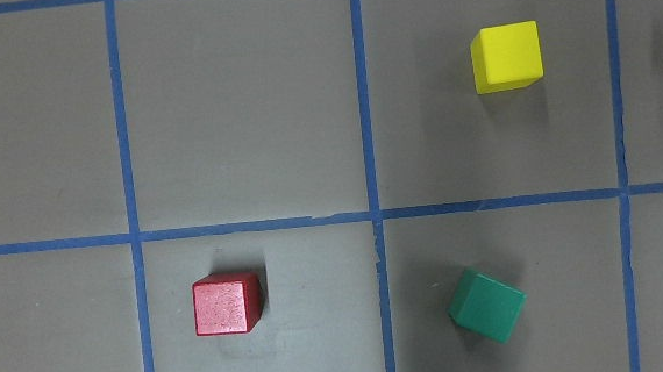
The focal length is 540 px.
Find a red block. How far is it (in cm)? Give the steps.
Location: (228, 299)
Edges: (225, 275), (230, 332)
Size in the image = sqrt((230 - 225)^2 + (332 - 275)^2) = 57 px
Physical size ≈ 5.2 cm
Depth = focal length * physical size / size in the image = 540 * 5.2 / 57 = 49.3 cm
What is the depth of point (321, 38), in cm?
52.1
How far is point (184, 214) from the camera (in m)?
0.531
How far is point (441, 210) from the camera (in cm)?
52.6
